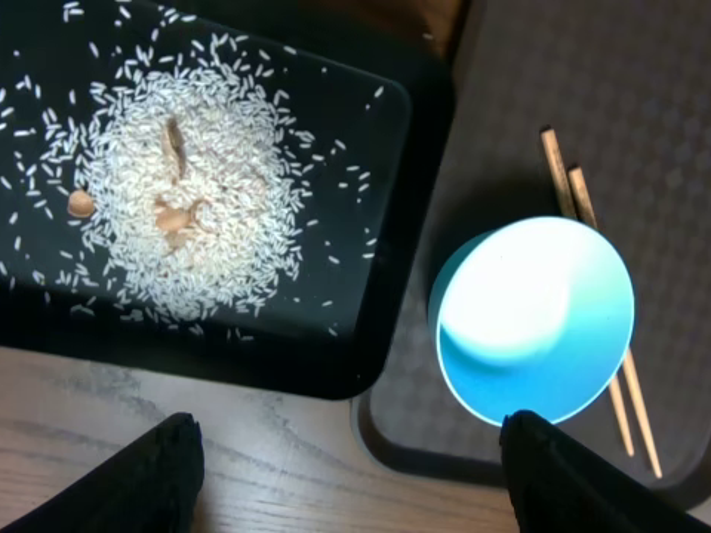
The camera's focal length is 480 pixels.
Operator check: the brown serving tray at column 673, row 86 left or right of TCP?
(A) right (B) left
(A) right
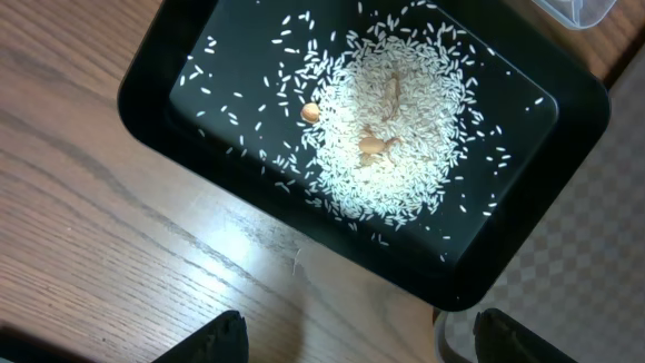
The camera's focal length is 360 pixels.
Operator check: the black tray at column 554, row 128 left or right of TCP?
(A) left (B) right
(B) right
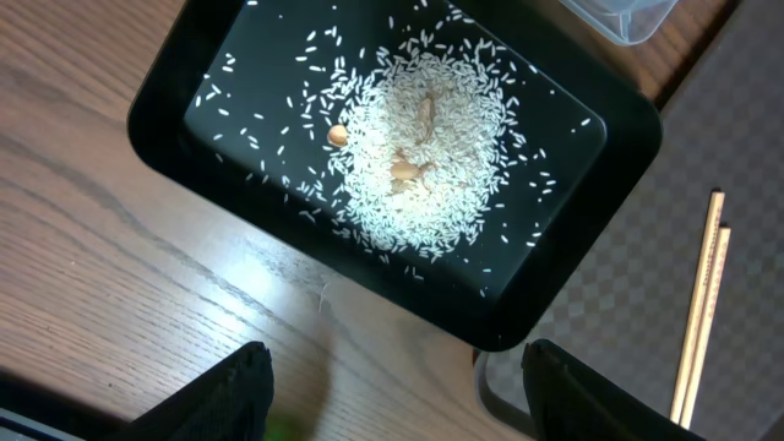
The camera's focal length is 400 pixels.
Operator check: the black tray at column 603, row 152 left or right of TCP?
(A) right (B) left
(A) right
